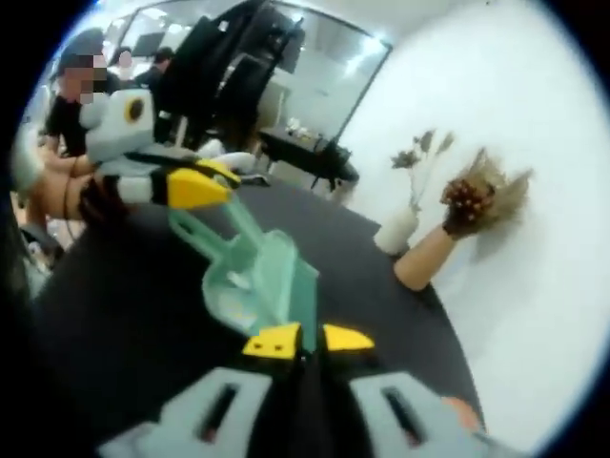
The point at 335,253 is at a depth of 36.1 cm.
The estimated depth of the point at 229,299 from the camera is 19.1 cm.
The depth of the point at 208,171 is 15.7 cm.
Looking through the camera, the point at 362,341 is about 8.6 cm away.
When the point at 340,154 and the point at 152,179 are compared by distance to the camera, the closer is the point at 152,179.
